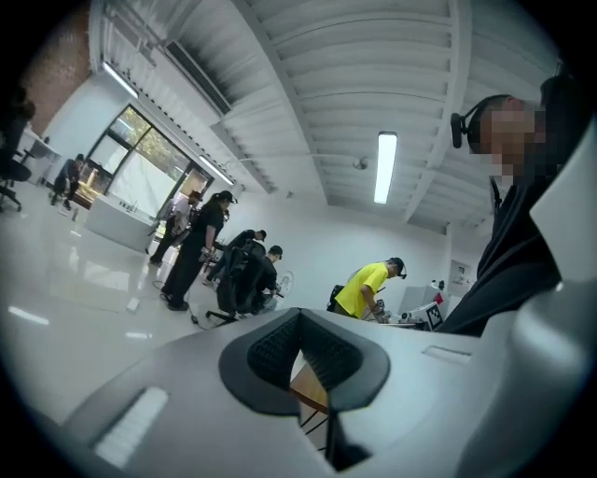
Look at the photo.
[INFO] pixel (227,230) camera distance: 3936 mm
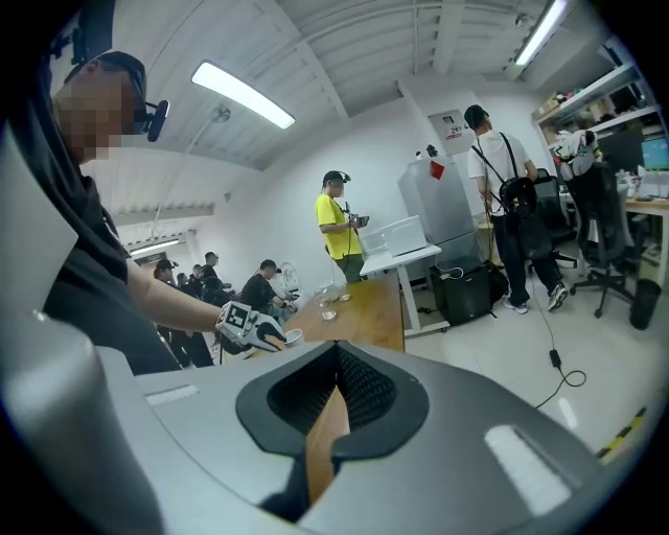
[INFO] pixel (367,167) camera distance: 1959 mm
